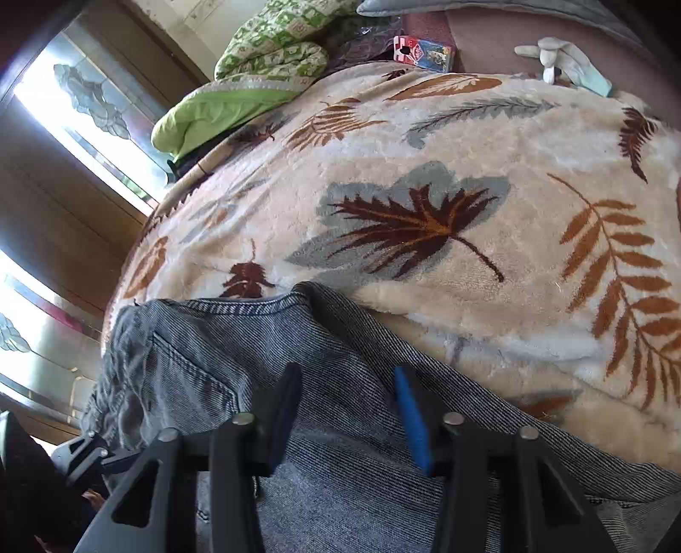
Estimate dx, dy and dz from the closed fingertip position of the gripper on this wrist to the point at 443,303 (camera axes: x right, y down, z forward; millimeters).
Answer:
(50, -35, 1)

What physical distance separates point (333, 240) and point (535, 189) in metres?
0.16

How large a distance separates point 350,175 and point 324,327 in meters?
0.15

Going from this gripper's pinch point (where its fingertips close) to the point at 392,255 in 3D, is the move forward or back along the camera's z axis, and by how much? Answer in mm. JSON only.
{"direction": "forward", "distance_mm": 32}

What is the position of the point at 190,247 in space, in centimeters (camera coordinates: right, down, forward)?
(-17.1, -5.9, 24.9)

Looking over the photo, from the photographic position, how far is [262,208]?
25.1 centimetres

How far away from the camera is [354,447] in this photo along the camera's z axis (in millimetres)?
101

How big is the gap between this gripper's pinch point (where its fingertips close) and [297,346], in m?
0.03

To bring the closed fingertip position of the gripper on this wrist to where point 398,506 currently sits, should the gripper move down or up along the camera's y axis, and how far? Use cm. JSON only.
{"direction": "down", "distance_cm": 4.7}

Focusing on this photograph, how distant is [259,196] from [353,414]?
0.25 metres

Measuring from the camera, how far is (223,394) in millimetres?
135

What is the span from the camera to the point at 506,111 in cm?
17.9

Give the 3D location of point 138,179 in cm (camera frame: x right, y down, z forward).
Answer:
(-76.7, -45.0, 66.1)

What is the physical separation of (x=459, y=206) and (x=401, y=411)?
13.5 centimetres

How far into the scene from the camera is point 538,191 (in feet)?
0.44

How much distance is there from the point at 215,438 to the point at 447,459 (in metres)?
0.07

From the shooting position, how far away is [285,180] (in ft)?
0.85

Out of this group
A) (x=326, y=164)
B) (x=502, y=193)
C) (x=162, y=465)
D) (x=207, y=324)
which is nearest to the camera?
(x=162, y=465)

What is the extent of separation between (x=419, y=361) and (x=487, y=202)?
0.12m

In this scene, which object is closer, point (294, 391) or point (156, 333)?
point (294, 391)

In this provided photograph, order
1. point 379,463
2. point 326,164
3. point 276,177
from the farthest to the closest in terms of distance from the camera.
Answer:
point 276,177, point 326,164, point 379,463

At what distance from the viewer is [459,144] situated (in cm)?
18.3

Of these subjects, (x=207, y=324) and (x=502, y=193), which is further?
(x=207, y=324)

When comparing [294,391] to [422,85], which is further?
[422,85]

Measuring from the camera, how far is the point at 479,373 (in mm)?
109

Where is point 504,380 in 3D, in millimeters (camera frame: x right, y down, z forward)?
(74, 38, 102)

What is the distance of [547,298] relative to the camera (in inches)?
4.28
